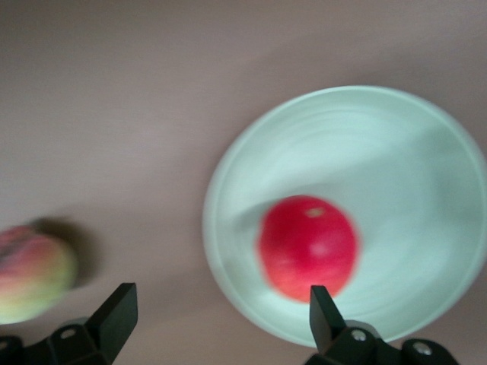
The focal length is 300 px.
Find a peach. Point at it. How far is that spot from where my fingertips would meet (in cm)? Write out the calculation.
Where the fingertips would meet: pixel (226, 290), depth: about 16.4 cm
Peach: pixel (38, 262), depth: about 23.4 cm
Forward = object depth - fingertip depth = 23.4 - 16.4 = 7.0 cm
Right of the fingertips: about -15.6 cm
Down from the fingertips: about 0.4 cm
Total distance = sqrt(forward^2 + right^2 + down^2) = sqrt(7.0^2 + (-15.6)^2 + 0.4^2) = 17.1 cm
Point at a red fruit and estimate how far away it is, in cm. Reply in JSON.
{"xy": [308, 239], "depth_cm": 21.6}
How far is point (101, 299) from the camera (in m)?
0.299
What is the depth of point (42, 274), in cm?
23.5
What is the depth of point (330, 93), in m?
0.221
